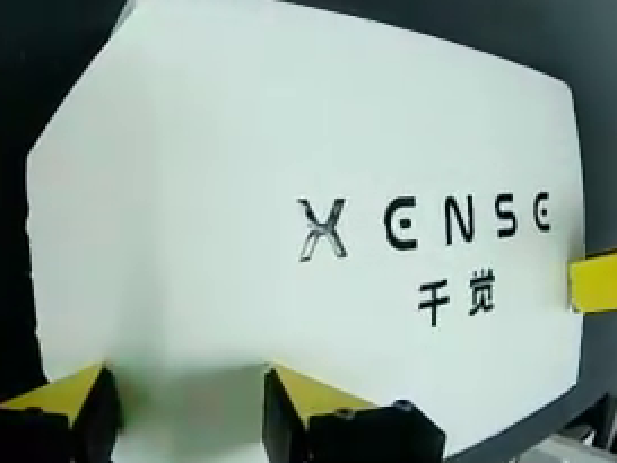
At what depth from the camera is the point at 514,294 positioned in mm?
165

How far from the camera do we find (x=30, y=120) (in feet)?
0.38

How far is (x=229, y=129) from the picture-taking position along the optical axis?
0.10 meters

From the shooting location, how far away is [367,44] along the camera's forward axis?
12.1 cm

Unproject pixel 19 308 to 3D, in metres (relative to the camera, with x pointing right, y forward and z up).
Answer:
(-0.081, 0.117, -0.024)

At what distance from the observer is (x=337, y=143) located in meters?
0.12

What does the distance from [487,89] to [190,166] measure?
10.9cm

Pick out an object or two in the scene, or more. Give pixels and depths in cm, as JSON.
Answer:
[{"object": "box", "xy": [301, 208], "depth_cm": 11.1}]

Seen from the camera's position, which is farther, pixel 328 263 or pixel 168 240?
pixel 328 263

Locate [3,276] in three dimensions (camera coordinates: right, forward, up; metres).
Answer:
(-0.085, 0.115, -0.014)

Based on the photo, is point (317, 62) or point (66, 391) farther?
point (317, 62)

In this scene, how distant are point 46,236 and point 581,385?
0.36 metres

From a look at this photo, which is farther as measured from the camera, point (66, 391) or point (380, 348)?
point (380, 348)

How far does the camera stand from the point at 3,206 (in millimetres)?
114

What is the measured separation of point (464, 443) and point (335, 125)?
130 mm

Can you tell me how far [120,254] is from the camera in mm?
96

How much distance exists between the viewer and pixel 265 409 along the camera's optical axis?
10.8 cm

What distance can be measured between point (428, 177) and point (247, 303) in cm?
6.4
